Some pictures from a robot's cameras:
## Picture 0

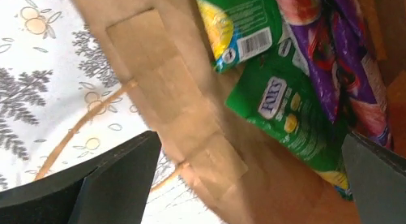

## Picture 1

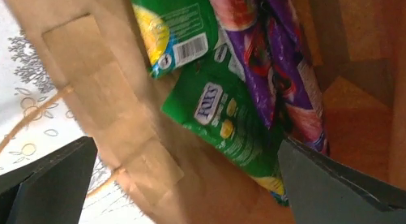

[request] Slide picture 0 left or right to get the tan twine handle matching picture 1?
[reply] left
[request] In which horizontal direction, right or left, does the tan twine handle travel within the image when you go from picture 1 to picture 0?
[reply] right
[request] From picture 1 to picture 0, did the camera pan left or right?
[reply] left
